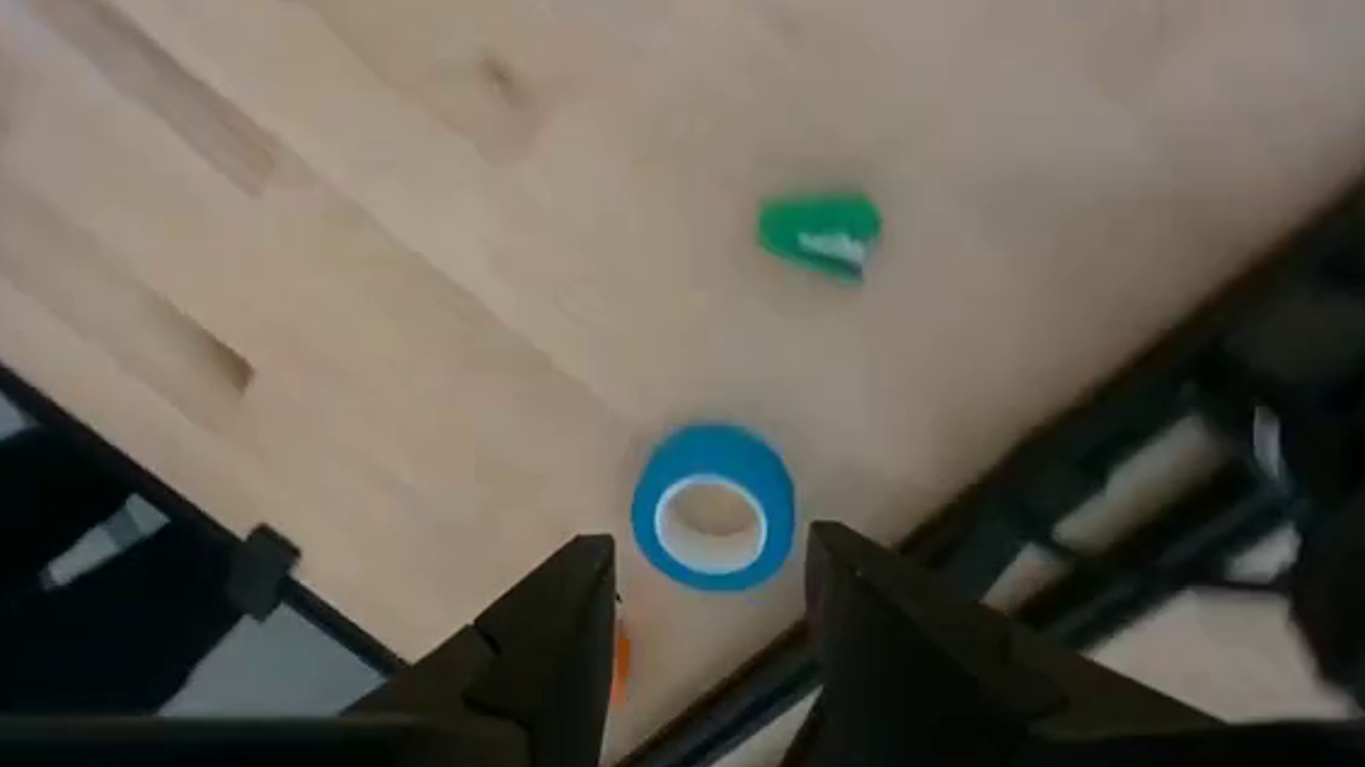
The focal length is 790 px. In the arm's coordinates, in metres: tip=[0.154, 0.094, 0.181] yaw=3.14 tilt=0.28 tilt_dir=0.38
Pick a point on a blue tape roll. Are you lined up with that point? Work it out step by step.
Blue tape roll: pixel (712, 506)
Spot straight below the gripper: (800, 256)
Error right in the picture ≈ -0.027 m
Error up in the picture ≈ -0.106 m
Picture right, in the arm's axes = (cos(yaw), sin(yaw)) = (cos(3.14), sin(3.14)) = (-1.000, 0.002)
Picture up, in the arm's axes = (-sin(yaw), cos(yaw)) = (-0.002, -1.000)
Move = error right × picture right + error up × picture up = -0.027 × (-1.000, 0.002) + (-0.106) × (-0.002, -1.000) = (0.027, 0.106) m
Target = tip + move = (0.154, 0.094) + (0.027, 0.106) = (0.181, 0.200) m
Length of the move = √(0.027² + 0.106²) = 0.109 m
Lined up (within 0.02 m)? 0.109 ≥ 0.02, so no
